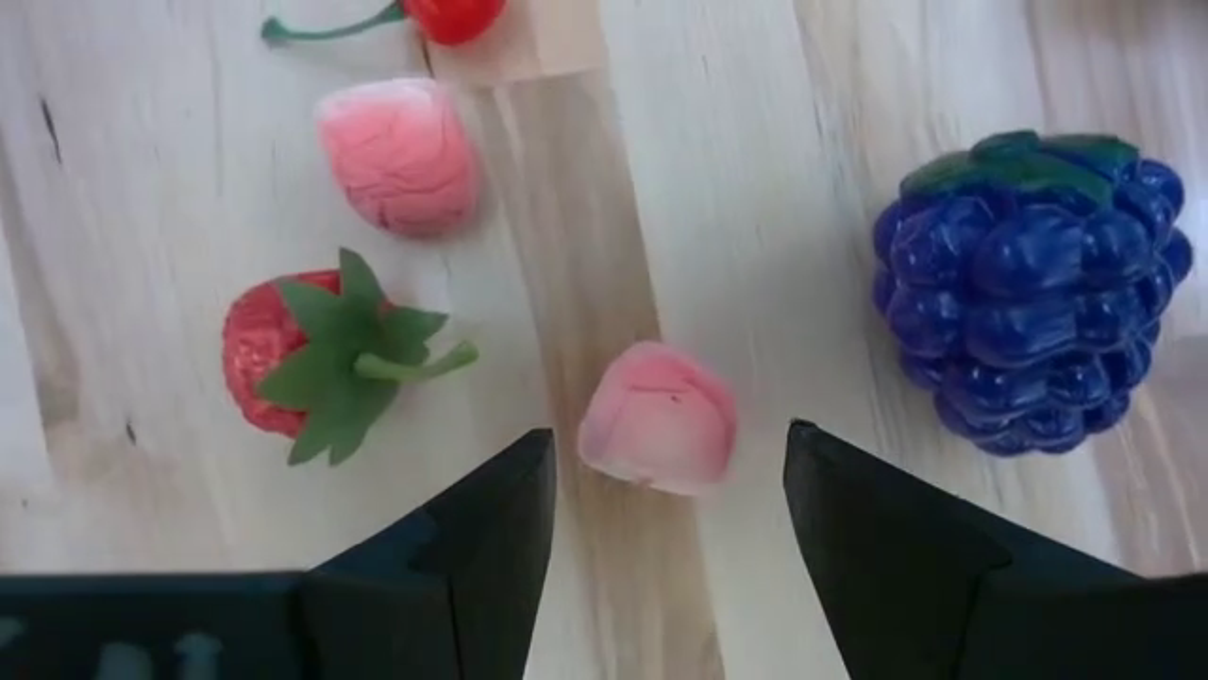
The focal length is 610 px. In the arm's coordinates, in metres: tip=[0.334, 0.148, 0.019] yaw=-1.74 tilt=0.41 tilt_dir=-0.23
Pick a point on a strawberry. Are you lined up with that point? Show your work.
Strawberry: pixel (310, 354)
Going straight down, the gripper lands at: (663, 449)
Error right in the picture ≈ -0.060 m
Error up in the picture ≈ 0.017 m
Picture right, in the arm's axes = (cos(yaw), sin(yaw)) = (cos(-1.74), sin(-1.74)) = (-0.168, -0.986)
Picture up, in the arm's axes = (-sin(yaw), cos(yaw)) = (0.986, -0.168)
Move = error right * picture right + error up * picture up = -0.060 * (-0.168, -0.986) + 0.017 * (0.986, -0.168) = (0.027, 0.056) m
Goal = tip + move = (0.334, 0.148) + (0.027, 0.056) = (0.361, 0.204) m
Length of the move = sqrt(0.027^2 + 0.056^2) = 0.062 m
Lined up (within 0.02 m)? 0.062 >= 0.02, so no
